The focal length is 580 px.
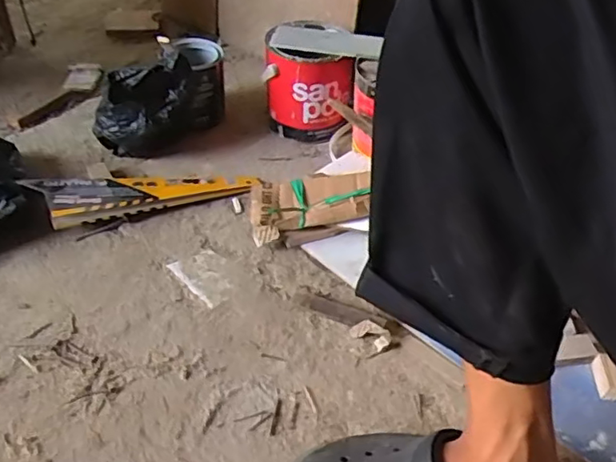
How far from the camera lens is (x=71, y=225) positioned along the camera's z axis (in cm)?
80.0

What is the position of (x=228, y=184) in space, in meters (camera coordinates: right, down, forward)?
(-0.124, -0.072, 0.908)

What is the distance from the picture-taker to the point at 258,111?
3.473ft

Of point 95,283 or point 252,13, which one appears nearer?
point 95,283

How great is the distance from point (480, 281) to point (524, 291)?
3.0cm

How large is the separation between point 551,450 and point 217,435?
1.088ft

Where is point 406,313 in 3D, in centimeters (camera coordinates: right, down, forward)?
(8.0, 6.7, 47.2)

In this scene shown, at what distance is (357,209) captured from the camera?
2.580 feet

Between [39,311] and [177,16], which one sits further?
[177,16]

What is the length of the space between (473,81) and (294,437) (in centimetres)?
43.7

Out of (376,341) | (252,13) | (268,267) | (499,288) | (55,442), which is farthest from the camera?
(252,13)

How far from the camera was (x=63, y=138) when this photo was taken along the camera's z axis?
0.99 metres

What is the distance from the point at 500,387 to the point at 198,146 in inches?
25.79

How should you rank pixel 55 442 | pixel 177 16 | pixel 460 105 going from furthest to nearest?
1. pixel 177 16
2. pixel 55 442
3. pixel 460 105

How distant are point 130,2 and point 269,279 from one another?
1.04 meters

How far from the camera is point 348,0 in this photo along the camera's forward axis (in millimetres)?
1040

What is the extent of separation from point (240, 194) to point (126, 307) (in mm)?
258

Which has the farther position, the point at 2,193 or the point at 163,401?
the point at 2,193

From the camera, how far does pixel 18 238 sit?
30.48 inches

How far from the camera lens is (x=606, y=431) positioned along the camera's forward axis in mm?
647

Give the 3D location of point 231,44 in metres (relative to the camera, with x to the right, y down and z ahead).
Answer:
(-0.162, -0.396, 1.242)

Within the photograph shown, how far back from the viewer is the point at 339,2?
104.2 cm

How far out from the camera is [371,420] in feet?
2.13
